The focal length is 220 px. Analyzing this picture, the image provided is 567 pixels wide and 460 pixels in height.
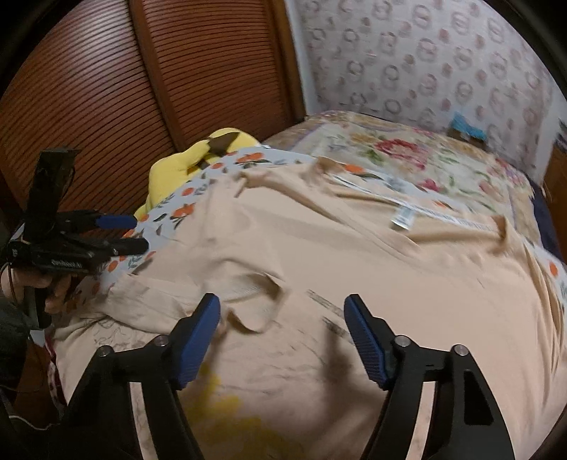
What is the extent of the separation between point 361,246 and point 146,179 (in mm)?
809

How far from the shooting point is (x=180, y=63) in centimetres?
54.6

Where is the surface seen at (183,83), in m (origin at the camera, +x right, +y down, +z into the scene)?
(-0.359, -0.585, 0.602)

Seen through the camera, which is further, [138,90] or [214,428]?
[138,90]

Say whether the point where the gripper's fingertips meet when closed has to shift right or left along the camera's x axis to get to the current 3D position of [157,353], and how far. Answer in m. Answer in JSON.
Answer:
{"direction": "left", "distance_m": 0.047}

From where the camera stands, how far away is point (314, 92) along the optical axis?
1.76 meters

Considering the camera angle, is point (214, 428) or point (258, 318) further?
point (258, 318)

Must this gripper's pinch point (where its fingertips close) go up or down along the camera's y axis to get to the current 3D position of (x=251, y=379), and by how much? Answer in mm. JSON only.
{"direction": "down", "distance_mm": 54}

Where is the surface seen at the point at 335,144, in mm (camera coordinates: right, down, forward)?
(241, -434, 900)

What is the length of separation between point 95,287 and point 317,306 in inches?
10.64

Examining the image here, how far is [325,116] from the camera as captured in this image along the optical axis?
1096 mm

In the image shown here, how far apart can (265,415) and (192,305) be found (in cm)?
10.7

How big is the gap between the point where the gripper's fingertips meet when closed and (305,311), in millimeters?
32

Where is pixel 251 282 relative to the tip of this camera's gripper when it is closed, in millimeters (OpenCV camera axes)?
(-25, -4, 49)

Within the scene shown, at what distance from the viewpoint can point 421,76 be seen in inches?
42.25

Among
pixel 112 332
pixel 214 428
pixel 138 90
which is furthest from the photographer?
pixel 138 90

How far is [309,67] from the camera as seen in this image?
1584 mm

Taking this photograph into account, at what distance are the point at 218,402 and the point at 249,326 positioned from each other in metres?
0.06

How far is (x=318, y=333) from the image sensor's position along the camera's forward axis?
14.0 cm

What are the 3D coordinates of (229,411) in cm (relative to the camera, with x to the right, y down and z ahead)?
(-3.3, 11.0, 11.1)

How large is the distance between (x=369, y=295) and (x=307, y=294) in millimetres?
46

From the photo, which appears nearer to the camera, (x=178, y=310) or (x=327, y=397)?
(x=327, y=397)

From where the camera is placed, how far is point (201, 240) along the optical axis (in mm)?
224

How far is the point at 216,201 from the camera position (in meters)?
0.26

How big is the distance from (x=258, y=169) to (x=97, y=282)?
0.27m

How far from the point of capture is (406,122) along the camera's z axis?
143.3 cm

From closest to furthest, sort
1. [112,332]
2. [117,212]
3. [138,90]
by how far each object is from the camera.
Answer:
1. [112,332]
2. [138,90]
3. [117,212]
